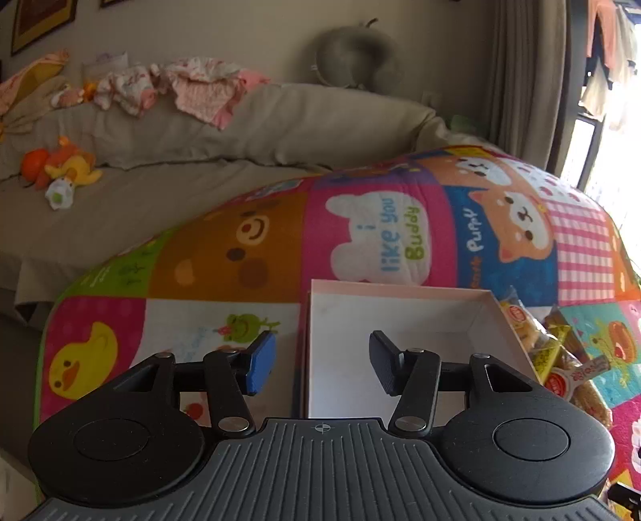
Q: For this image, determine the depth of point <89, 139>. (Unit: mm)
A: 869 millimeters
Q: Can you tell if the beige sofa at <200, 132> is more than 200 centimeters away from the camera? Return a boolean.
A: False
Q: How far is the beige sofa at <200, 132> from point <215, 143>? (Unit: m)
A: 0.067 meters
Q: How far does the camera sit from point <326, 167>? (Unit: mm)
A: 961 millimeters
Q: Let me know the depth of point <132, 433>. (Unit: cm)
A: 5.0 centimeters
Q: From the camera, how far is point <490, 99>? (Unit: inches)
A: 34.0 inches
